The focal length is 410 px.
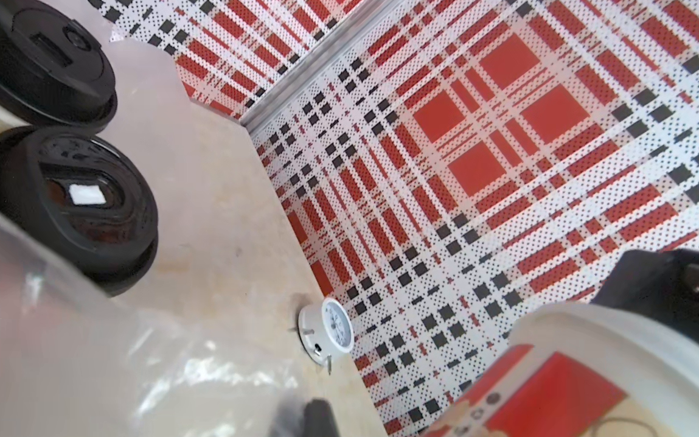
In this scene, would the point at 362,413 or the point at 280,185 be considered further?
the point at 280,185

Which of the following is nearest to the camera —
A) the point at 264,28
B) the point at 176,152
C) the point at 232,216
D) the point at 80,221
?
the point at 80,221

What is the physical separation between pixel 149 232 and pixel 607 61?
2.378 ft

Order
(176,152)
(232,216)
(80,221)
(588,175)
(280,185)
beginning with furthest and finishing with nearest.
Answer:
(280,185) → (588,175) → (232,216) → (176,152) → (80,221)

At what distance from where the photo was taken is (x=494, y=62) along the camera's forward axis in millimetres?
739

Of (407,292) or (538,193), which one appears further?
(407,292)

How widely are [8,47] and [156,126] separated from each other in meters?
0.415

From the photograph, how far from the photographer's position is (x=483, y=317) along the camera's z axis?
0.710 m

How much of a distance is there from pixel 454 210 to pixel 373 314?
0.230 meters

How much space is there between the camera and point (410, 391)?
74.6 cm

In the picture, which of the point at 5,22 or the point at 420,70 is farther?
the point at 420,70

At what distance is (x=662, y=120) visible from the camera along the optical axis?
0.642 meters

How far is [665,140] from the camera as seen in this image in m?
0.639

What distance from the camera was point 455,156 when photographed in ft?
2.462

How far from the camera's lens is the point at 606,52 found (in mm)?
677

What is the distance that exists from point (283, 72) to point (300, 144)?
150 millimetres

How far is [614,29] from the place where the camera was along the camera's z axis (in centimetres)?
67.5

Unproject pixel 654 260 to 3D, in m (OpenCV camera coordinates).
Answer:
(0.140, 0.018, 0.213)

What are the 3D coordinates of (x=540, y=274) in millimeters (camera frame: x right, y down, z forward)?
(289, 79, 685)

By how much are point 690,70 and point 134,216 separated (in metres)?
0.758

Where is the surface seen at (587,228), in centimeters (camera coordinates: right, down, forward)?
(34.9, 1.1, 66.5)

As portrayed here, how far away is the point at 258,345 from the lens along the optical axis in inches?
20.21

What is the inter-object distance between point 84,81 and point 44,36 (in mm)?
31
